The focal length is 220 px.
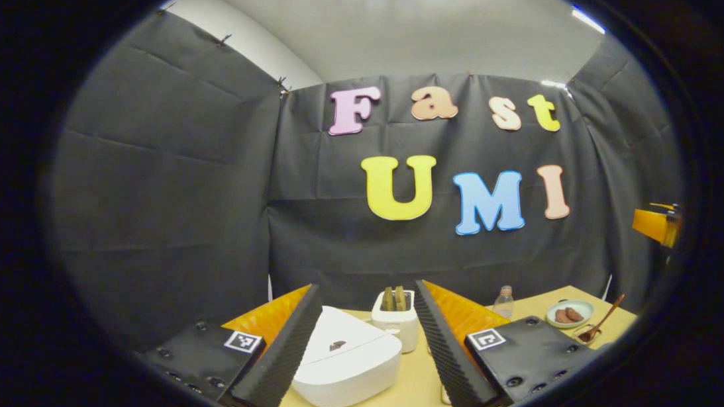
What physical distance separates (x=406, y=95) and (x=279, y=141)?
80.0 centimetres

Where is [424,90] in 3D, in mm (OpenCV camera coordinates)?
(340, -694, 965)

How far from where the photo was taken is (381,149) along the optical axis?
981mm

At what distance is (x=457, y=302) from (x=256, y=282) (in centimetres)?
112.3

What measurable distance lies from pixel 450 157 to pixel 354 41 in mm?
2330

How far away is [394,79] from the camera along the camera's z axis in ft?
3.395

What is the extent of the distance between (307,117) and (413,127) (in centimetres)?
63.9

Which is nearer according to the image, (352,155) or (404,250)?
(404,250)

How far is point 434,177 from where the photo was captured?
903mm

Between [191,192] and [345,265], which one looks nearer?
[191,192]

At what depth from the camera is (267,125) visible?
3.705 ft

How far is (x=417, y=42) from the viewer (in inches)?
67.70

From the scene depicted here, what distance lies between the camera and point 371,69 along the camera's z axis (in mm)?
2395

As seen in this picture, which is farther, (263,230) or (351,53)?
(351,53)

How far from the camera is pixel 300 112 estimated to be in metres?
1.171

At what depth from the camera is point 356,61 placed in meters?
2.278

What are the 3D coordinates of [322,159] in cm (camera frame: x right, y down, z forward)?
(-20.3, -25.5, 105.6)
